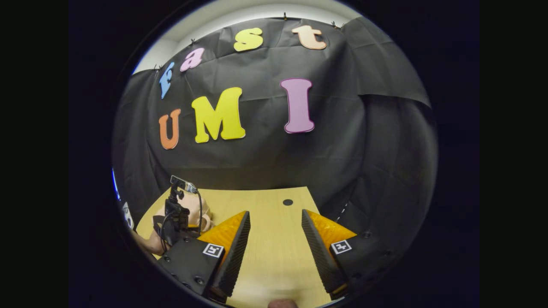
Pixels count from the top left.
* **viewer distance to the spot at pixel (345,150) (cm):** 77.9
* **measured depth of the spot at pixel (257,61) (cm):** 57.8
* **measured depth of the spot at pixel (310,160) (cm):** 80.6
* **farther from lens, the spot at pixel (314,100) or the spot at pixel (299,189):** spot at pixel (299,189)
* **depth at the spot at pixel (227,136) (cm):** 75.5
* **the spot at pixel (309,168) range from camera (cm):** 82.7
* **est. distance the spot at pixel (227,136) to the spot at pixel (345,150) (cm):** 71.1
* **the spot at pixel (309,168) ↔ the spot at pixel (257,61) distance (cm):** 78.7
